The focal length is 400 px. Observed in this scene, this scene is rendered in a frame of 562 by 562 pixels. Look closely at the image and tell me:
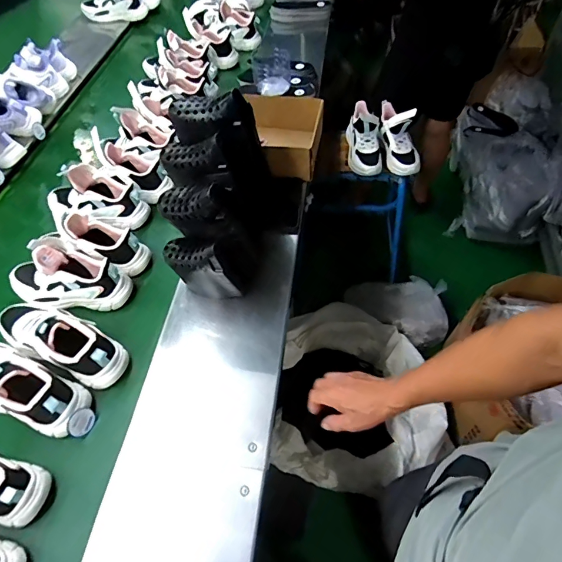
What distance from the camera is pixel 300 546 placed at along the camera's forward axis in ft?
3.859

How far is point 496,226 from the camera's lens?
1612 millimetres

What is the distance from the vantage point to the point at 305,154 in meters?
0.916

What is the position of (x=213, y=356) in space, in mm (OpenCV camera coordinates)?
(-125, 143, 763)

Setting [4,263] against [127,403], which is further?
[4,263]

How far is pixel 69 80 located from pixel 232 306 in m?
1.032

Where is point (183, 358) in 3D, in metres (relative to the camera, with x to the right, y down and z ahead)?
(-0.181, 0.144, 0.762)

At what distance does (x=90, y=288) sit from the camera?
0.799 metres

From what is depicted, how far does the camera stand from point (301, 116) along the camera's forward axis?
1082 mm

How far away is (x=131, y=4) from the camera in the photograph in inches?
58.56

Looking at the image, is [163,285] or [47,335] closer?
[47,335]

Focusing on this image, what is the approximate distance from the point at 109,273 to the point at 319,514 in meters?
0.959

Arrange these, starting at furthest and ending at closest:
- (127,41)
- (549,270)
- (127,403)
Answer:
(549,270) > (127,41) > (127,403)

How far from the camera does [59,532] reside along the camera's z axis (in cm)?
64.1

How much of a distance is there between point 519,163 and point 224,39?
43.72 inches

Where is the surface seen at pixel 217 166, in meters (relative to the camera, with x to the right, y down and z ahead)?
(-0.113, -0.207, 0.719)

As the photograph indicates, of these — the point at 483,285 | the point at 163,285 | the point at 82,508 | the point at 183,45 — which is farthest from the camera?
the point at 483,285

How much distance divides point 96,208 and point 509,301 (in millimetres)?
1114

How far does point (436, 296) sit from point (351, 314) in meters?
0.331

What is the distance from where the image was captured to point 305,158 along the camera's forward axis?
36.46 inches

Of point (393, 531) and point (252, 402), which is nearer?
point (252, 402)

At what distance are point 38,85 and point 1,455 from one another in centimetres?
101.0

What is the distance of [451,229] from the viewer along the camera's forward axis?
170.1 cm
